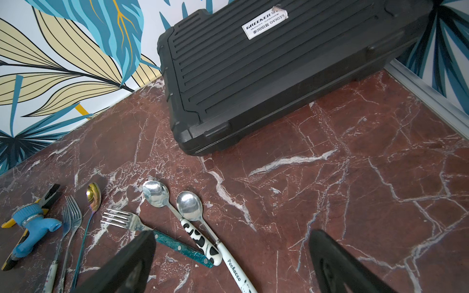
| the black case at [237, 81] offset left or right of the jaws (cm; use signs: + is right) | 0.7 |
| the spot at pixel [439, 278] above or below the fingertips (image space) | below |
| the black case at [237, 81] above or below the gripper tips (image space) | above |
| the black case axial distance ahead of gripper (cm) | 18.9 |
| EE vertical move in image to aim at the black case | up |
